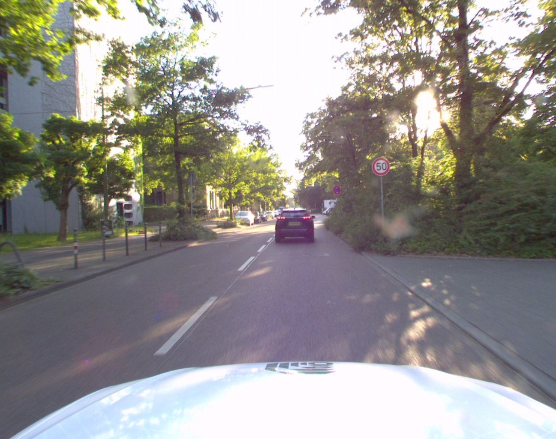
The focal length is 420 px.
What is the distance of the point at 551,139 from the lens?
22489mm

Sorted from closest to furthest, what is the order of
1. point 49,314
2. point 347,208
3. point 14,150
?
point 49,314, point 14,150, point 347,208

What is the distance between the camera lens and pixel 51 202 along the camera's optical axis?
2936 cm

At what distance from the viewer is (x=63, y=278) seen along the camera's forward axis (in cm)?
968

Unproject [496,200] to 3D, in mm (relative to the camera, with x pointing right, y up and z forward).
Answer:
(5906, 504, 10964)

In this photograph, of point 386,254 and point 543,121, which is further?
point 543,121

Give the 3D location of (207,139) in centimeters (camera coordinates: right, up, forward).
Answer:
(-367, 422, 2195)

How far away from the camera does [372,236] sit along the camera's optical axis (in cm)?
1413

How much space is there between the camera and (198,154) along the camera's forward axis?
24.6 meters

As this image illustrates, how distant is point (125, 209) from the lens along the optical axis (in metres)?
38.6

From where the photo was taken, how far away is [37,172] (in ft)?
62.3

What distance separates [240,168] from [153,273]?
92.1 feet

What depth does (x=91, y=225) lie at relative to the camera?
29781 mm

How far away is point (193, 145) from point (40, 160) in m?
8.12

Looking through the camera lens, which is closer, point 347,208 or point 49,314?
point 49,314

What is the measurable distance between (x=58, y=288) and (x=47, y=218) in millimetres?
23540

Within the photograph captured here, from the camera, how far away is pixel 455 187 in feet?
43.5

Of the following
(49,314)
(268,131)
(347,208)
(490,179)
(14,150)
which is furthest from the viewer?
(347,208)

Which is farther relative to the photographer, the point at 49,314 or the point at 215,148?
the point at 215,148

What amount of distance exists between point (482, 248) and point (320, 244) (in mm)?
7486

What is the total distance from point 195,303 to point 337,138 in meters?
24.5

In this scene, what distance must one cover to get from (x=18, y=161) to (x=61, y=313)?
563 inches

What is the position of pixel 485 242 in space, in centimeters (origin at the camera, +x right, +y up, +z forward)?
(548, -58, 1077)
